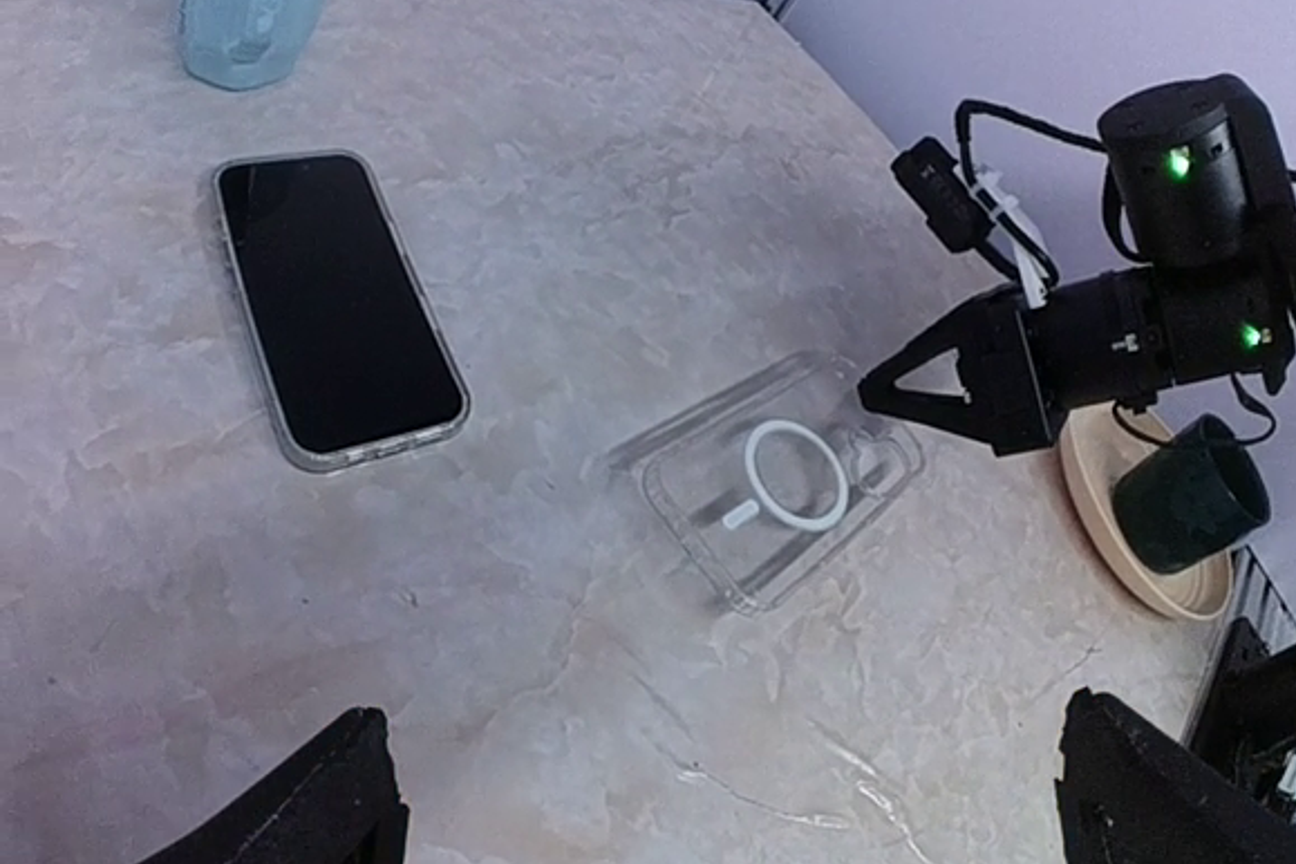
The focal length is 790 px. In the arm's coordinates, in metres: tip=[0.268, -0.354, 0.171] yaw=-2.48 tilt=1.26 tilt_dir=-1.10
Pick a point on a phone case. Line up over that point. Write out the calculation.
Phone case: pixel (316, 462)
Going straight down, the gripper lands at: (456, 856)
Gap right in the picture ≈ -0.071 m
Gap up in the picture ≈ 0.119 m
Picture right, in the arm's axes = (cos(yaw), sin(yaw)) = (cos(-2.48), sin(-2.48)) = (-0.789, -0.614)
Picture up, in the arm's axes = (-sin(yaw), cos(yaw)) = (0.614, -0.789)
Move = gap right × picture right + gap up × picture up = -0.071 × (-0.789, -0.614) + 0.119 × (0.614, -0.789) = (0.129, -0.050) m
New position = tip + move = (0.268, -0.354) + (0.129, -0.050) = (0.397, -0.404) m
Distance to move = √(0.129² + (-0.050)²) = 0.138 m
Lined up already (within 0.02 m)? 0.138 ≥ 0.02, so no
